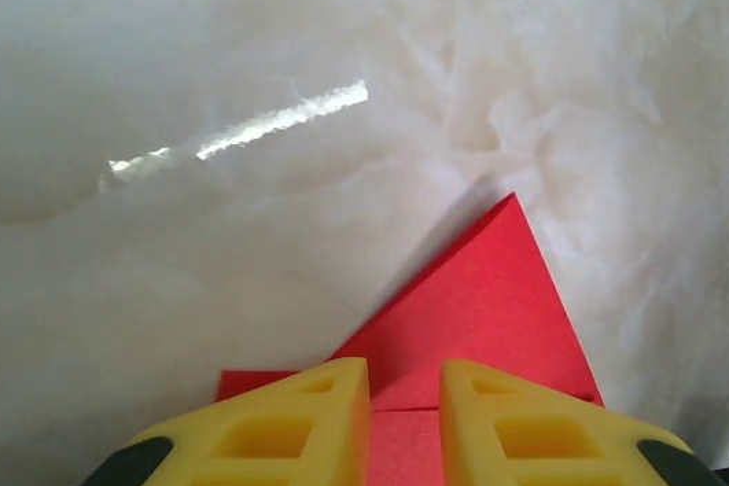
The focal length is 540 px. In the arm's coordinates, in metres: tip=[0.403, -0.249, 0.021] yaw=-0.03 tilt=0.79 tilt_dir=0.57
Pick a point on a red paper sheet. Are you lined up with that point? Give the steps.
Red paper sheet: pixel (479, 293)
Spot straight below the gripper: (381, 373)
Error right in the image ≈ 0.023 m
Error up in the image ≈ 0.012 m
Image right, in the arm's axes = (cos(yaw), sin(yaw)) = (cos(-0.03), sin(-0.03)) = (1.000, -0.030)
Image up, in the arm's axes = (-sin(yaw), cos(yaw)) = (0.030, 1.000)
Move = error right · image right + error up · image up = 0.023 · (1.000, -0.030) + 0.012 · (0.030, 1.000) = (0.023, 0.011) m
Goal = tip + move = (0.403, -0.249) + (0.023, 0.011) = (0.426, -0.238) m
Distance to move = √(0.023² + 0.011²) = 0.025 m
Lined up (within 0.02 m)? 0.025 ≥ 0.02, so no
